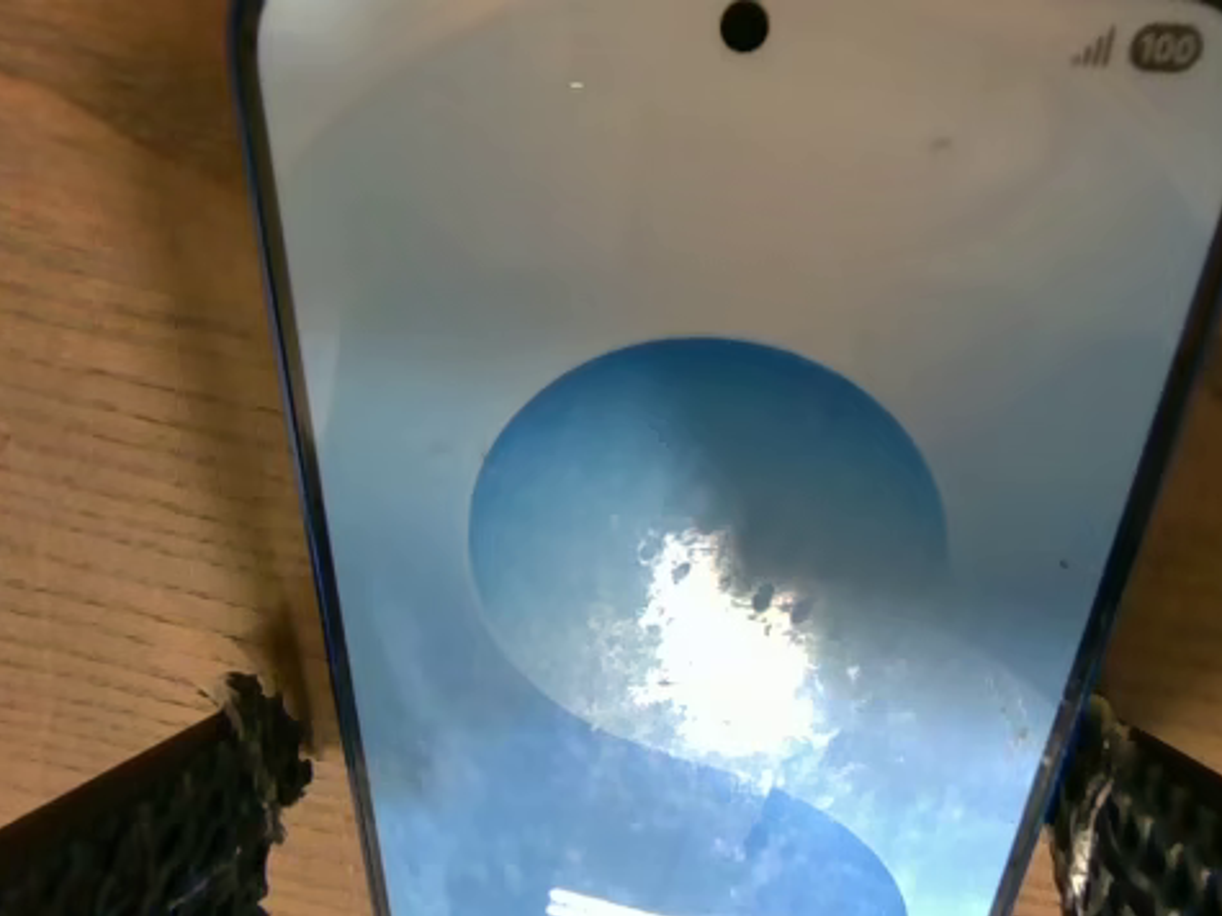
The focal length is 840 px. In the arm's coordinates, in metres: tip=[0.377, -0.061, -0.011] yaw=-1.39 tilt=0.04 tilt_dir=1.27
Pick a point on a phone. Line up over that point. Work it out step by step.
Phone: at (752, 268)
Spot straight below the gripper: (666, 758)
Error right in the picture ≈ 0.007 m
Error up in the picture ≈ 0.056 m
Picture right, in the arm's axes = (cos(yaw), sin(yaw)) = (cos(-1.39), sin(-1.39)) = (0.180, -0.984)
Picture up, in the arm's axes = (-sin(yaw), cos(yaw)) = (0.984, 0.180)
Move = error right · picture right + error up · picture up = 0.007 · (0.180, -0.984) + 0.056 · (0.984, 0.180) = (0.056, 0.003) m
Goal = tip + move = (0.377, -0.061) + (0.056, 0.003) = (0.433, -0.058) m
Distance to move = √(0.056² + 0.003²) = 0.056 m
Lined up to begin with (within 0.02 m)? 0.056 ≥ 0.02, so no
